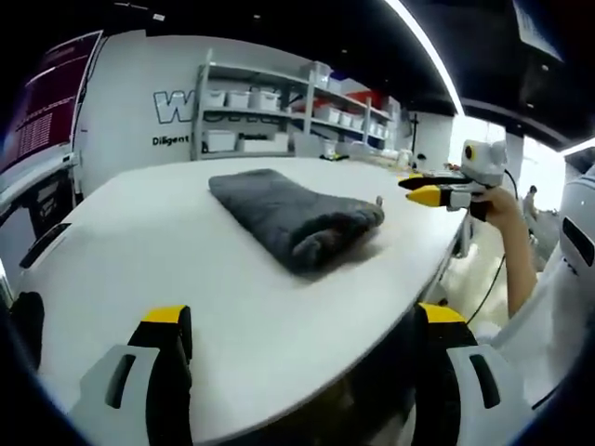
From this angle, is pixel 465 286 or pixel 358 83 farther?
pixel 358 83

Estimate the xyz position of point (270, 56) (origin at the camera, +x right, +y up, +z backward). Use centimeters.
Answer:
(-51.8, 272.7, -234.0)

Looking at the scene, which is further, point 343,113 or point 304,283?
point 343,113

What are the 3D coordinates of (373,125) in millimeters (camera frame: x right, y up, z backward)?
(1544, 2099, -3704)

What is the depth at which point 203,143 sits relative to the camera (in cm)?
212.9

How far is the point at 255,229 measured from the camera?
0.236 m

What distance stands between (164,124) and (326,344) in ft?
9.395

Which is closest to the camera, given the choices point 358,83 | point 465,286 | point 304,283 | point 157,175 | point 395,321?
point 395,321

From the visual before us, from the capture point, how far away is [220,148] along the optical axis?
2205 millimetres

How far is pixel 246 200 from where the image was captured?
284mm

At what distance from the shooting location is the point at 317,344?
0.112 meters

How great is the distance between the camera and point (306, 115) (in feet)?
8.203

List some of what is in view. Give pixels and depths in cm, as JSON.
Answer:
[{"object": "white tabletop", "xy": [140, 242], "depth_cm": 19.1}, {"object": "shelving", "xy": [279, 113], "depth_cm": 227.2}, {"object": "folded grey towel", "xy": [288, 214], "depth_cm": 22.8}]

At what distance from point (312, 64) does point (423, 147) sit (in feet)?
15.779

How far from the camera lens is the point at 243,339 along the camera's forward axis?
109 mm

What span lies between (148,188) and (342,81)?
15.114 feet

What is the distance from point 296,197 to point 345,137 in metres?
4.262

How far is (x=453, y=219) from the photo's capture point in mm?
394
